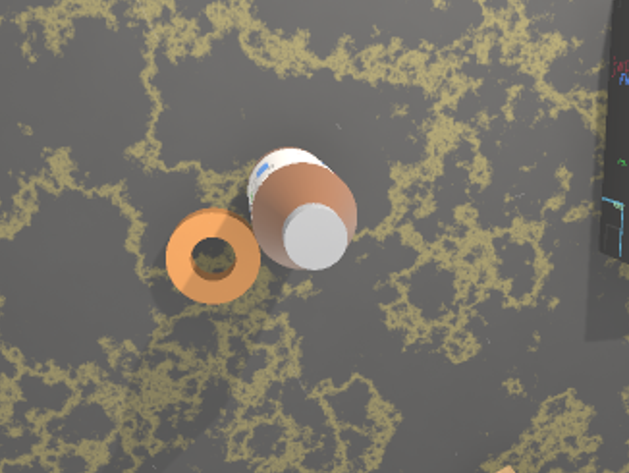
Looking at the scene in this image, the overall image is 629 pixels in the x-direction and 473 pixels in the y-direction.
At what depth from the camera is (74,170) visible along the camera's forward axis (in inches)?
17.09

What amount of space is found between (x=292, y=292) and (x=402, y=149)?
13.0 centimetres

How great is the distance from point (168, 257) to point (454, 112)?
0.224 meters

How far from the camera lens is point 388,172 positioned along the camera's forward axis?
46.2 cm

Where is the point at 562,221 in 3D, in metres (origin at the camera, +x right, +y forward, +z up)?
(0.182, 0.487, 0.011)

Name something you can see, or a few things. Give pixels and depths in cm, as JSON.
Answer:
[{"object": "bottle", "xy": [307, 224], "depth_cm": 29.9}]

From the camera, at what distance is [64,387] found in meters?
0.469

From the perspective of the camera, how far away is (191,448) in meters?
0.493

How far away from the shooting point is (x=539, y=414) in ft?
1.715

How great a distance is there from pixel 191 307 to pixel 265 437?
0.401ft

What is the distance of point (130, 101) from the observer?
42.9 cm

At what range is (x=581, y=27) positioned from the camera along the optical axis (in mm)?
456

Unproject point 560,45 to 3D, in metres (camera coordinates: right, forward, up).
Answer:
(0.168, 0.457, 0.131)

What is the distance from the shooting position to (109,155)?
435mm
